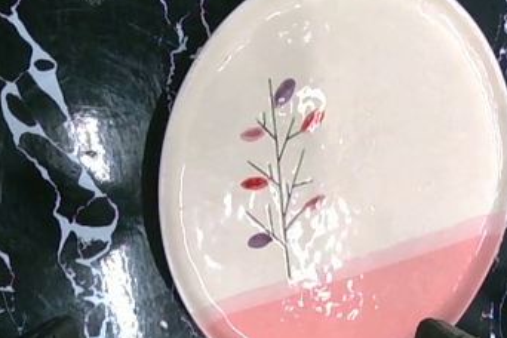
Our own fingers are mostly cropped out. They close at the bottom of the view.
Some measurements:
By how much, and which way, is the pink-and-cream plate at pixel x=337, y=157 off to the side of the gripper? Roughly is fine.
Right 4 centimetres
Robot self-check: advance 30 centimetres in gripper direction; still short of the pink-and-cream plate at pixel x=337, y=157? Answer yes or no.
No
